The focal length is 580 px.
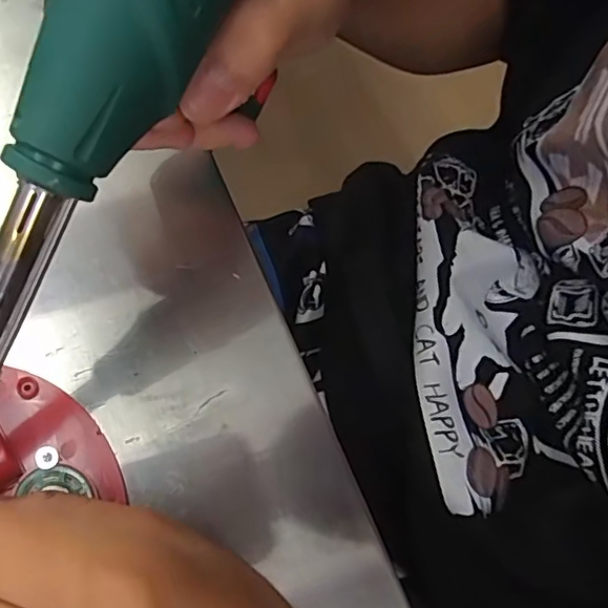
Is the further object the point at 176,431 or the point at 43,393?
the point at 176,431

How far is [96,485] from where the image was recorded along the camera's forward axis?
204 mm

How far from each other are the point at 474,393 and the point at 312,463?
24.6 centimetres

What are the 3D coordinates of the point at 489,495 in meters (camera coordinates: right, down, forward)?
(0.079, 0.088, 0.295)

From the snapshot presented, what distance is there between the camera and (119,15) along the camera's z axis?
0.426 feet

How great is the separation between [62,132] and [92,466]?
0.418ft

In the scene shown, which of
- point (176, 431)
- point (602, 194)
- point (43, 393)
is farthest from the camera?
point (176, 431)

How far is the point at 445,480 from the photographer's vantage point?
29.4 cm

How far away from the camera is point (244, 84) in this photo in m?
0.17

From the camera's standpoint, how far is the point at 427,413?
11.96 inches

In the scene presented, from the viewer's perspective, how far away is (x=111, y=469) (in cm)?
20.7

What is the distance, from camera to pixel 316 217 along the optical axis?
0.41 m

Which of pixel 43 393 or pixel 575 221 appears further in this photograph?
pixel 575 221

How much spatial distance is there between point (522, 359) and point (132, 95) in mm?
266

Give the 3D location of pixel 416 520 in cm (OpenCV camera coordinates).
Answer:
(5.4, 11.5, 33.0)

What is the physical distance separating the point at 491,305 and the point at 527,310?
0.67 inches

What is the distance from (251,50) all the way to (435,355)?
0.19 metres

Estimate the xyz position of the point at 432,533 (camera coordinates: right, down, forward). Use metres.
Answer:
(0.061, 0.120, 0.327)

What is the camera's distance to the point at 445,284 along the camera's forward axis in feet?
1.07

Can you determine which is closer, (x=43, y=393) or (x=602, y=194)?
(x=43, y=393)

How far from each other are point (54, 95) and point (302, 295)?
0.847ft

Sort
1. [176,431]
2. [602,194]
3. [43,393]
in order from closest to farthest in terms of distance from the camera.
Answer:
[43,393]
[602,194]
[176,431]

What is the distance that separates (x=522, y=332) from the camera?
34.4 centimetres
